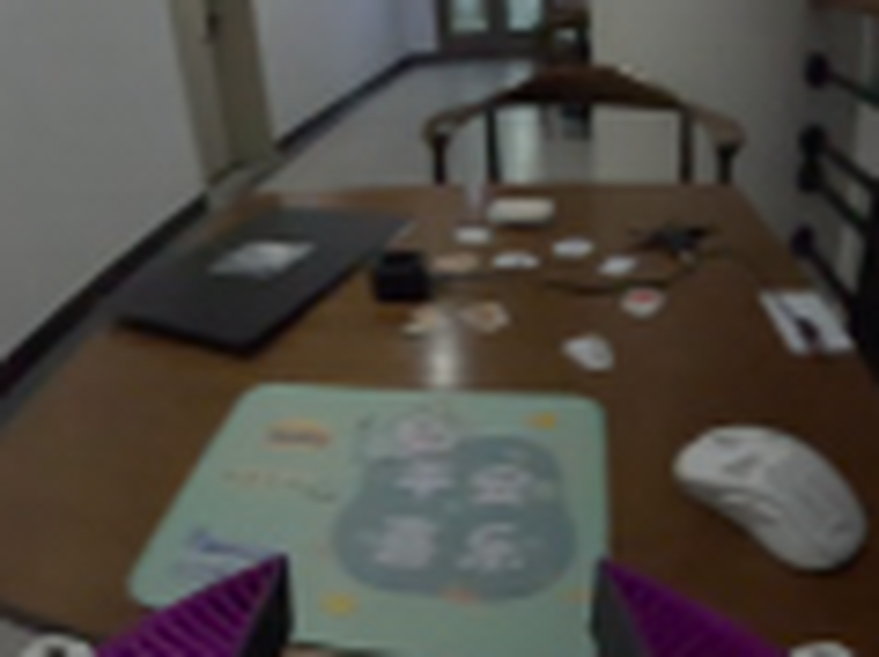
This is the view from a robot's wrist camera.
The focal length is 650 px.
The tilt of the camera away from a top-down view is 60 deg.
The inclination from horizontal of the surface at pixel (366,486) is 1 deg.
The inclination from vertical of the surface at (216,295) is 89 deg.
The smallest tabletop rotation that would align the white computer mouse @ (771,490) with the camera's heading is 35 deg.
